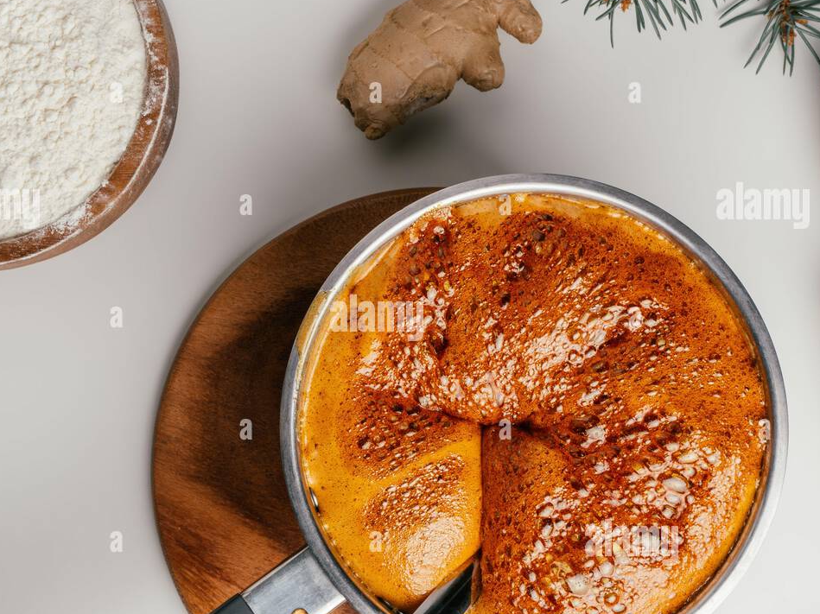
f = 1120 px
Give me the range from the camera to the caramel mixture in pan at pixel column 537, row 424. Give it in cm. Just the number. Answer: 37.6
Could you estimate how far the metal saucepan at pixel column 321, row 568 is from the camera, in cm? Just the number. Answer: 37.6
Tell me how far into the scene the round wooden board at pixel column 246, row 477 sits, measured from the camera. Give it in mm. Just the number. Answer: 456
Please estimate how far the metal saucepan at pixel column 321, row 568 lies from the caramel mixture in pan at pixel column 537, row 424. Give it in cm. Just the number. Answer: 8.7
